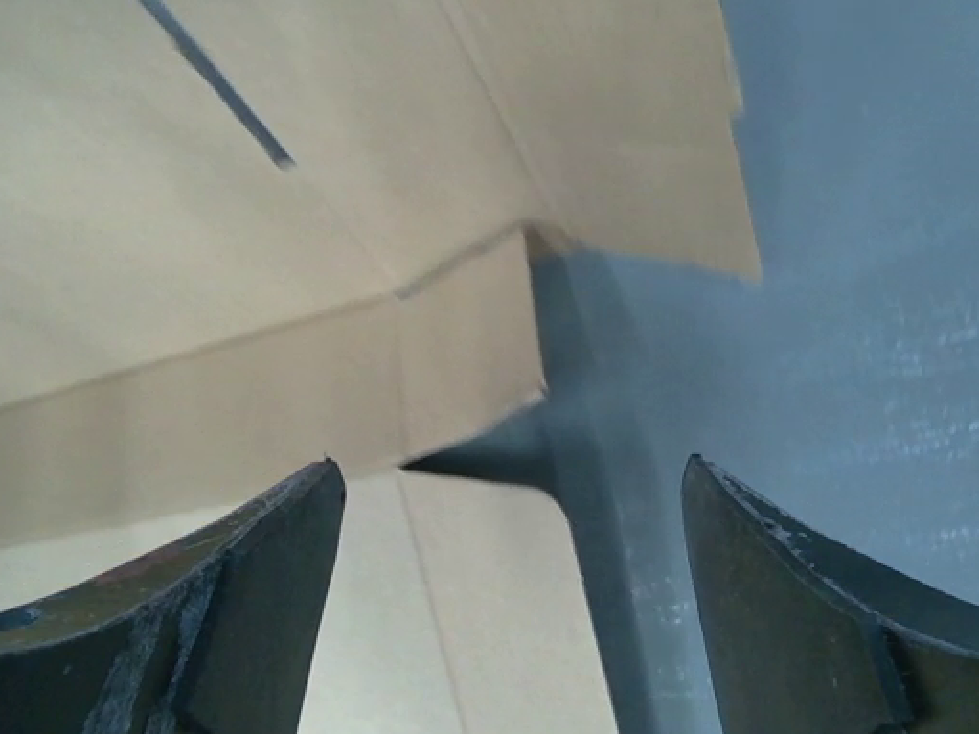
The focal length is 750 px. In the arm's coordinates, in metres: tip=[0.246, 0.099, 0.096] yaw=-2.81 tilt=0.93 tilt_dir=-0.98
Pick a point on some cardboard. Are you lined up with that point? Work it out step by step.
Cardboard: pixel (460, 708)
Spot straight below the gripper: (607, 443)
Error right in the image: about -0.049 m
Error up in the image: about -0.090 m
Image right, in the arm's axes = (cos(yaw), sin(yaw)) = (cos(-2.81), sin(-2.81)) = (-0.946, -0.326)
Image up, in the arm's axes = (-sin(yaw), cos(yaw)) = (0.326, -0.946)
Move = error right * image right + error up * image up = -0.049 * (-0.946, -0.326) + (-0.090) * (0.326, -0.946) = (0.017, 0.101) m
Goal = tip + move = (0.246, 0.099) + (0.017, 0.101) = (0.263, 0.200) m
Length of the move = sqrt(0.017^2 + 0.101^2) = 0.102 m
Lined up (within 0.02 m)? 0.102 >= 0.02, so no
